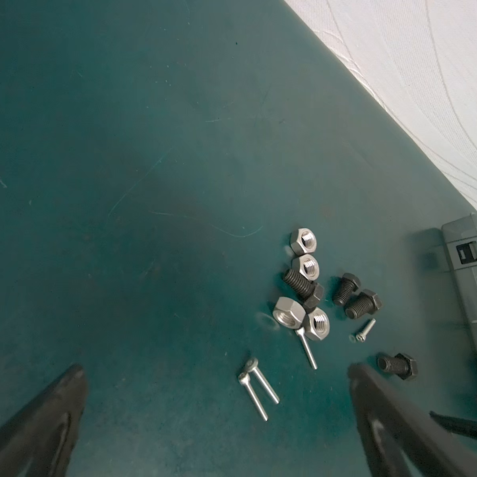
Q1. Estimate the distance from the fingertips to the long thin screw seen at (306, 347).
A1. 16.7 centimeters

